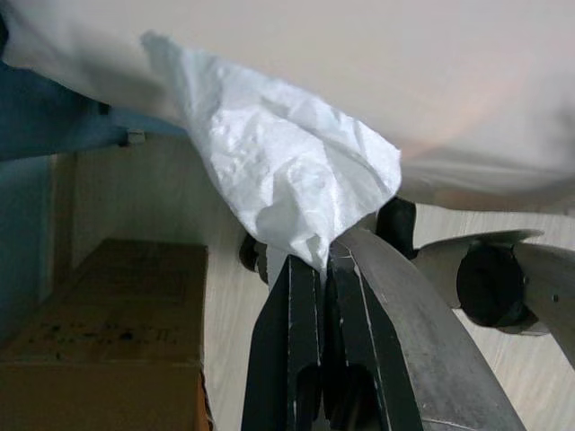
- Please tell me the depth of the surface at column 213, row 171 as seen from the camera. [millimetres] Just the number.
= 97
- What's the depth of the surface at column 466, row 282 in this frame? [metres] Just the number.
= 0.363
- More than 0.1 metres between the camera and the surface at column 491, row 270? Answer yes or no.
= yes
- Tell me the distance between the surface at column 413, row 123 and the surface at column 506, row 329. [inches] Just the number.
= 8.9
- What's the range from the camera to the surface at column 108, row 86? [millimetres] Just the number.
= 252
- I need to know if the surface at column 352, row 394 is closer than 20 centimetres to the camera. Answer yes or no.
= yes
